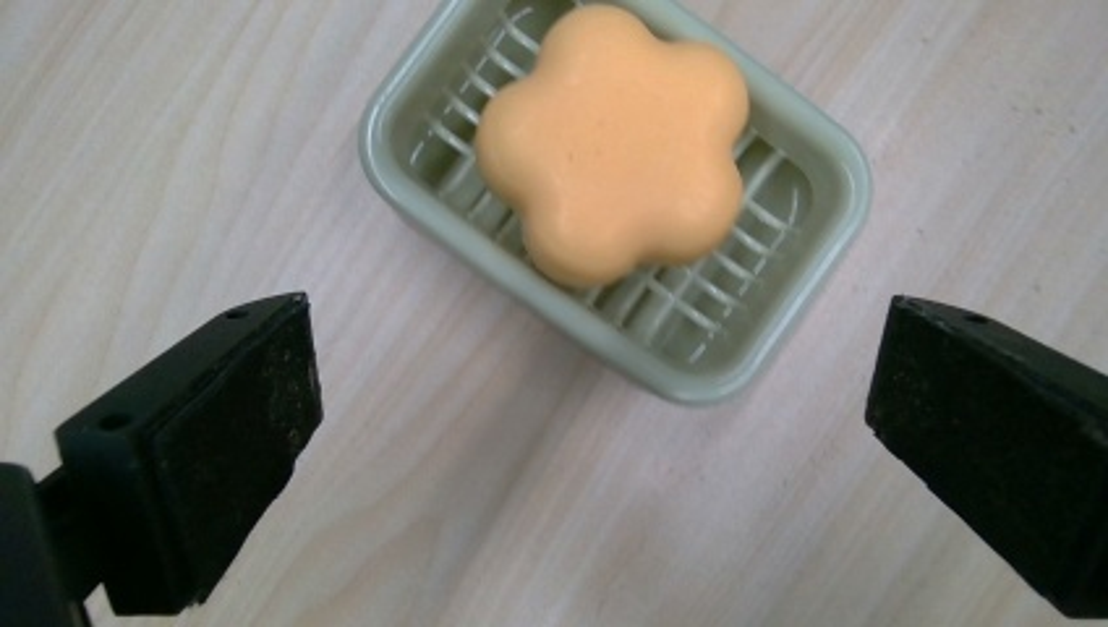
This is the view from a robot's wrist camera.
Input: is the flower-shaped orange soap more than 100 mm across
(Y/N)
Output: N
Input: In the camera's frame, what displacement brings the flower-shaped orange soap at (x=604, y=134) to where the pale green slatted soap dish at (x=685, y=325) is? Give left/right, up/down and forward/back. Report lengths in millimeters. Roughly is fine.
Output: 26 mm right / 43 mm down / 37 mm forward
